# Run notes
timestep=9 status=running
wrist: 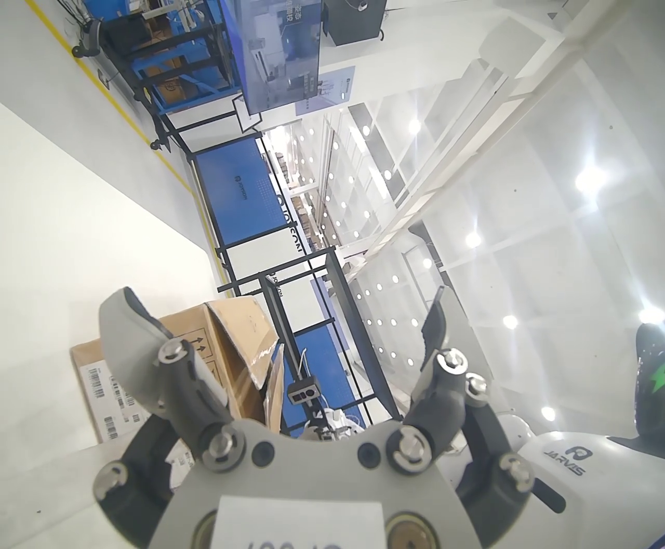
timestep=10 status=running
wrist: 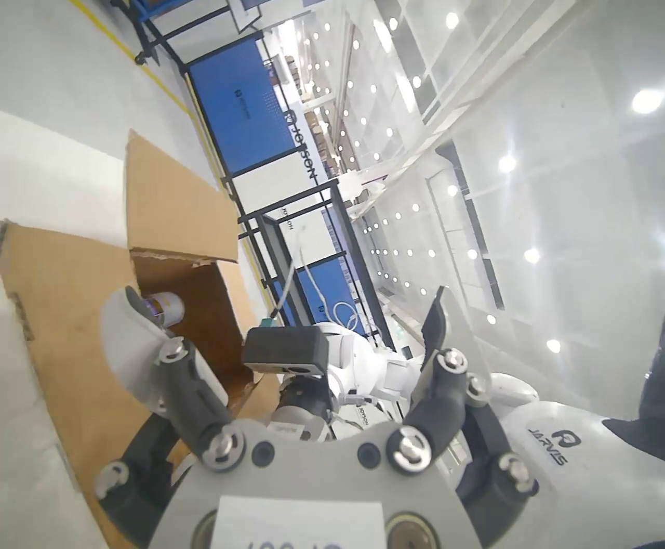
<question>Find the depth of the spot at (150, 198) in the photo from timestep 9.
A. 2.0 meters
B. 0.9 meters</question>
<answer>A</answer>
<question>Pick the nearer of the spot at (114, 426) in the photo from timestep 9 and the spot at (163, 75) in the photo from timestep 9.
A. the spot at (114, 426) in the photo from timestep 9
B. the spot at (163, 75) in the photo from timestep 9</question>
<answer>A</answer>
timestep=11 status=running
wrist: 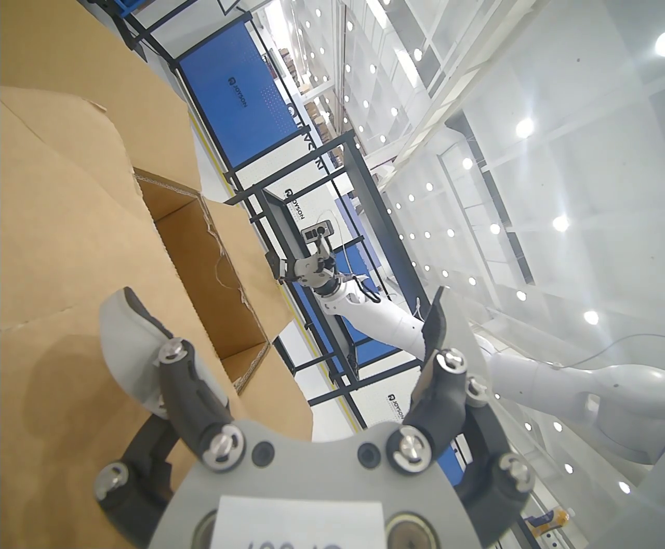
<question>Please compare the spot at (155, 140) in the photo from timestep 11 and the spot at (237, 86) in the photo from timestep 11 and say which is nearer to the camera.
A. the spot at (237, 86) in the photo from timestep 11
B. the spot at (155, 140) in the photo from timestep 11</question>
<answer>B</answer>
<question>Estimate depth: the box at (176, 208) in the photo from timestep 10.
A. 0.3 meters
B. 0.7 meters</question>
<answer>A</answer>
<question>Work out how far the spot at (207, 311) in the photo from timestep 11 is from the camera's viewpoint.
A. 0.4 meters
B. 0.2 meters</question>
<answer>A</answer>
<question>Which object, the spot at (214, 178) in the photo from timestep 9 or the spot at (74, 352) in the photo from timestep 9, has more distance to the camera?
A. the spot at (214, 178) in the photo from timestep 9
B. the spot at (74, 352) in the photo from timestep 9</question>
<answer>A</answer>
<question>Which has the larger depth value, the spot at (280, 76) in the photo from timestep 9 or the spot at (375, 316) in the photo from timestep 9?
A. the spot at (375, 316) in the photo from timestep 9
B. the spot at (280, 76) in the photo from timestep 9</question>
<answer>A</answer>
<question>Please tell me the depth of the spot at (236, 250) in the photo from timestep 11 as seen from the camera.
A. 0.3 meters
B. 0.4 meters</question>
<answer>B</answer>
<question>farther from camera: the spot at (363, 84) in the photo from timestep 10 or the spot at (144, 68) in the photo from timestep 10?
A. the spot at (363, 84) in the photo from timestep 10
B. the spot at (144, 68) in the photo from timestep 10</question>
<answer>A</answer>
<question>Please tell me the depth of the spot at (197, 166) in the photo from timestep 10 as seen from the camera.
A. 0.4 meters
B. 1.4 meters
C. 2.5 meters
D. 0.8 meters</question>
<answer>C</answer>
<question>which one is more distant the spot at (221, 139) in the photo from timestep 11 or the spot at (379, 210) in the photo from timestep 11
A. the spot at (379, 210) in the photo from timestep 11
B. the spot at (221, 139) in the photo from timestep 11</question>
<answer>B</answer>
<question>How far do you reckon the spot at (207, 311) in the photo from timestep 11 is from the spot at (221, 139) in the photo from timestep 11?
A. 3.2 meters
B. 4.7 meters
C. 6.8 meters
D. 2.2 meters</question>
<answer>A</answer>
